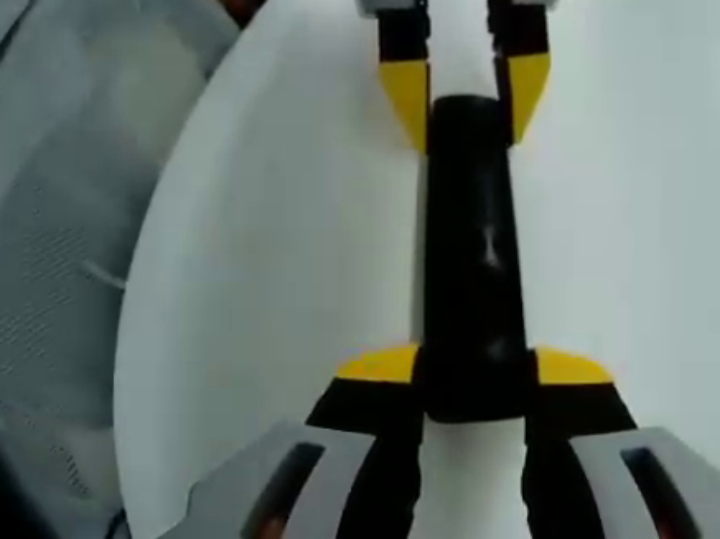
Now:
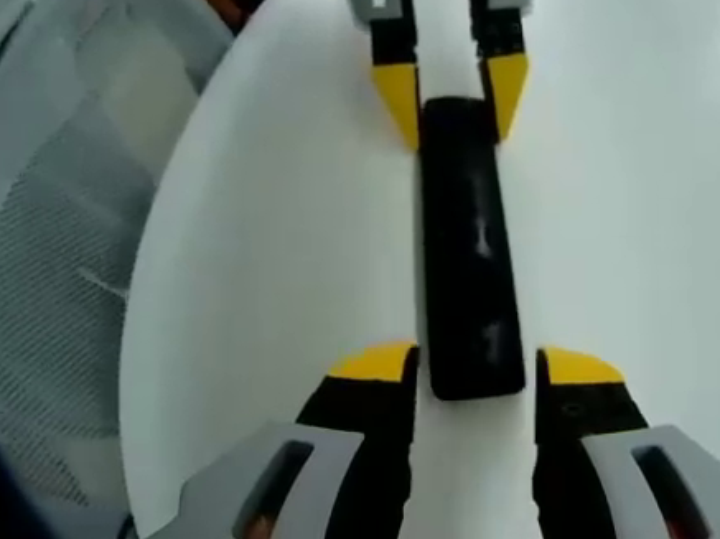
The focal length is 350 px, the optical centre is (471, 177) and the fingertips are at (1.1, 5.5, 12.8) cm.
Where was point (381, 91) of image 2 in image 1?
[387, 87]
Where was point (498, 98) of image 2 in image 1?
[516, 98]
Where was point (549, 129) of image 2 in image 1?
[565, 132]
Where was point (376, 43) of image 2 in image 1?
[383, 35]
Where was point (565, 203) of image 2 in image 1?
[579, 210]
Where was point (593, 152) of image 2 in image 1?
[610, 157]
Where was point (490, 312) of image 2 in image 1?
[496, 316]
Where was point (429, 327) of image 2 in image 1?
[427, 329]
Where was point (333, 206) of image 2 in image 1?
[335, 208]
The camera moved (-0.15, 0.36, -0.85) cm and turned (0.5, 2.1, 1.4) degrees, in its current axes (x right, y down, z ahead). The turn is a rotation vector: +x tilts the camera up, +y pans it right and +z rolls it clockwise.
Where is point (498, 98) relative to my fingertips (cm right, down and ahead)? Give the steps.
In image 1: (516, 98)
Lens distortion: small
Corrected for the turn = (516, 98) rotated by (-0.5, -2.1, -1.4) degrees = (501, 101)
Shift in x = 501 - 498 = 3 px, too small to triangulate
Depth by eye ~ 17.6 cm
Right of the camera = (x - centre x) * depth / focal length = (498 - 471) * 17.6 / 350 = 1.4 cm
Down from the camera = (y - centre y) * depth / focal length = (98 - 177) * 17.6 / 350 = -4.0 cm
From the fingertips = (right, down, depth) - fingertips = (1.4, -4.0, 17.6) - (1.1, 5.5, 12.8) = (0.3, -9.5, 4.8) cm
Would the fingertips close on that exact spot? no
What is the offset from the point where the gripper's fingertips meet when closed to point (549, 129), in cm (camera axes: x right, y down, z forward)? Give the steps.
In image 1: (565, 132)
Lens distortion: small
Corrected for the turn = (565, 132) rotated by (-0.5, -2.1, -1.4) degrees = (550, 133)
Shift in y = 133 - 129 = 4 px, too small to triangulate
Depth by eye ~ 21.1 cm
Right of the camera = (x - centre x) * depth / focal length = (549 - 471) * 21.1 / 350 = 4.7 cm
Down from the camera = (y - centre y) * depth / focal length = (129 - 177) * 21.1 / 350 = -2.9 cm
From the fingertips = (right, down, depth) - fingertips = (4.7, -2.9, 21.1) - (1.1, 5.5, 12.8) = (3.6, -8.4, 8.3) cm
Would the fingertips close on that exact spot? no
